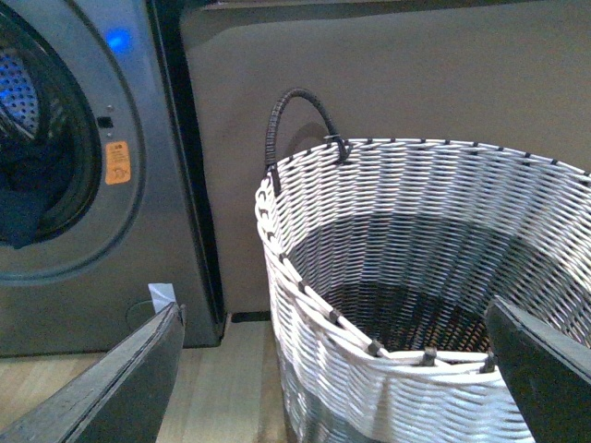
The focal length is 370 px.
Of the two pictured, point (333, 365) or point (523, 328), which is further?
point (333, 365)

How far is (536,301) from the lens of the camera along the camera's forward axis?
17.05 inches

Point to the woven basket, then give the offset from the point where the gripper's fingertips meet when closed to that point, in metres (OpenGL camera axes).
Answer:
[415,194], offset (0.138, 0.061, -0.349)

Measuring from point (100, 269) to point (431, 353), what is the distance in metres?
0.495

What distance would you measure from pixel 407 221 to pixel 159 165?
32.1 cm

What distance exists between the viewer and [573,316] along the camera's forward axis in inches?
15.37

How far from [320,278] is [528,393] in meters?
0.450

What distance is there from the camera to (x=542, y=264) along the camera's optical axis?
0.413m

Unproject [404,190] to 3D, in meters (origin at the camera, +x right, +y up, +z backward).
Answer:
(0.132, 0.043, -0.448)

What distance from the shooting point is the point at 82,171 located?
473 millimetres

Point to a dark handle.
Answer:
(296,93)

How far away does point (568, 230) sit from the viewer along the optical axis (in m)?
0.384

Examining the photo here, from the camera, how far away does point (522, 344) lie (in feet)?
0.271

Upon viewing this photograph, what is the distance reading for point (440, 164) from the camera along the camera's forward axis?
41.9 cm

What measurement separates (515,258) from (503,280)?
3.8cm

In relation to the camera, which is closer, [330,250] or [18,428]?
[18,428]

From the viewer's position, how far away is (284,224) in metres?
0.441

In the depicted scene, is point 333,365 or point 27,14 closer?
point 333,365

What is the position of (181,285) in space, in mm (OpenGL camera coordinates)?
(-172, -90, -551)
